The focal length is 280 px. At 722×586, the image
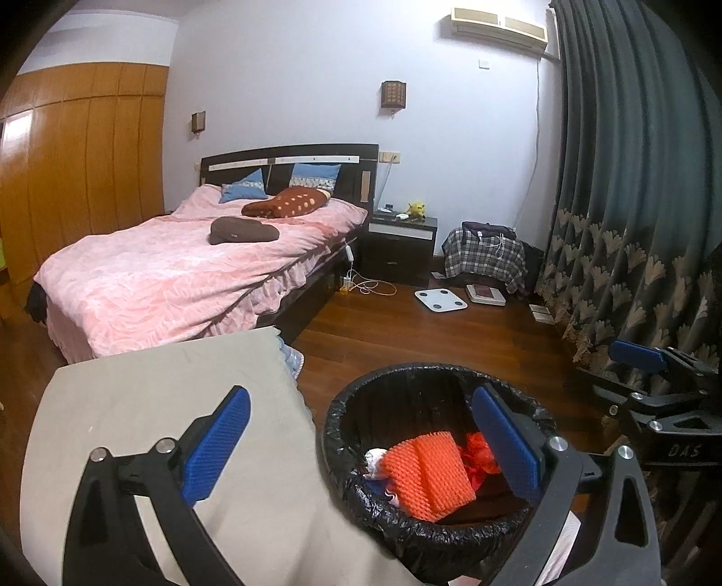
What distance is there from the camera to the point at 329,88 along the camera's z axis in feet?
5.90

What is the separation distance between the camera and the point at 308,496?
25.8 centimetres

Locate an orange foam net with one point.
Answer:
[426,473]

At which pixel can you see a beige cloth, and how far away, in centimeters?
(158, 405), 33.5 centimeters

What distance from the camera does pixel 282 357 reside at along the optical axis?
49.9cm

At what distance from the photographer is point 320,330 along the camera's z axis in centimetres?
144.7

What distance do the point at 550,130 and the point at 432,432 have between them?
240.0 centimetres

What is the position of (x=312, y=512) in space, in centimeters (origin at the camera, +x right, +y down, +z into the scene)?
(-5.4, 22.6, 24.1)

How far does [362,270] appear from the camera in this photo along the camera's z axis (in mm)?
2059

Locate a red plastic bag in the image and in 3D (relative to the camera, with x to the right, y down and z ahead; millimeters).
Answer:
[481,455], at (191, 233, 362)

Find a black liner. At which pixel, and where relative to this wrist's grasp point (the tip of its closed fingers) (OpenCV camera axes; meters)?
(343, 487), offset (-0.018, 0.151, 0.112)

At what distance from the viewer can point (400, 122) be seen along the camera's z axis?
5.974 ft

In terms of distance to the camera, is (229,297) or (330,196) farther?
(330,196)

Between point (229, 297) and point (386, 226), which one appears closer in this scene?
point (229, 297)

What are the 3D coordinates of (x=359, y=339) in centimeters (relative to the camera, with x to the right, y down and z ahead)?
(-0.5, 16.1, 140.5)

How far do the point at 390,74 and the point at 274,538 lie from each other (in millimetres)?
2592

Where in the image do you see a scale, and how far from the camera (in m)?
(439,300), 1.808 m

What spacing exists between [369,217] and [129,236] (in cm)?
168.3

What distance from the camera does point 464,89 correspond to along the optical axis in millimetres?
1561

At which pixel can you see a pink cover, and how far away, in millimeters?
[180, 279], 724 millimeters

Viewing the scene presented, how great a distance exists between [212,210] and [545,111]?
111.22 inches

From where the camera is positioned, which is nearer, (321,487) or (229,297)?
(321,487)

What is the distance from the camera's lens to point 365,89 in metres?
1.75
